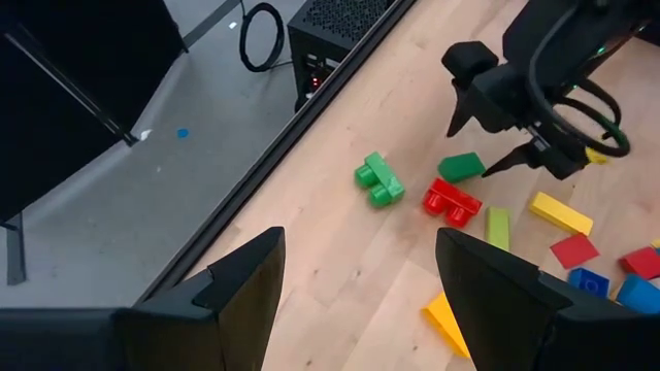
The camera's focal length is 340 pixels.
Question: I'd like the distance from the camera to point (23, 36). In cm, please.
Answer: 91.8

Question: need distance point (23, 36) to point (102, 301)
In cm, please.
Answer: 85.9

Question: Could you estimate how far point (203, 197) is from the camera (cm)?
Answer: 131.4

Question: Checking: how far is point (200, 69) from point (537, 308) (cm)?
Answer: 172.9

Question: Which object has the greater depth, point (450, 262) or point (76, 82)?
Answer: point (76, 82)

Question: Quick one: point (537, 308) or point (102, 301), which is farther out from the camera?
Answer: point (102, 301)

Question: Depth estimate for point (200, 69), please. In cm, please.
Answer: 155.2

Question: What's the spatial distance between point (76, 82) and point (203, 197) (cm)?
Answer: 56.0

